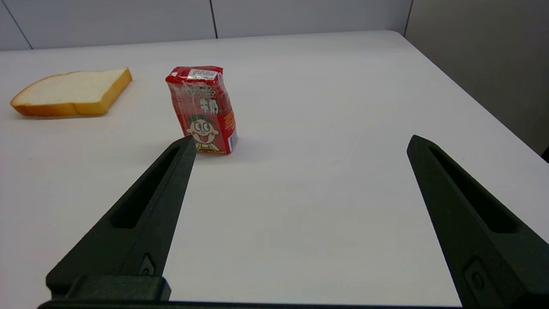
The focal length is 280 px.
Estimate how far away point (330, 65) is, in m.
0.460
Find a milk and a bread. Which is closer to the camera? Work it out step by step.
Milk: at (202, 109), depth ≈ 25.5 cm
Bread: at (73, 92), depth ≈ 38.2 cm
Comparison: 25.5 < 38.2
Closer to the camera: milk
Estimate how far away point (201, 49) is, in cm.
54.9
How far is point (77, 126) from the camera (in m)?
0.351
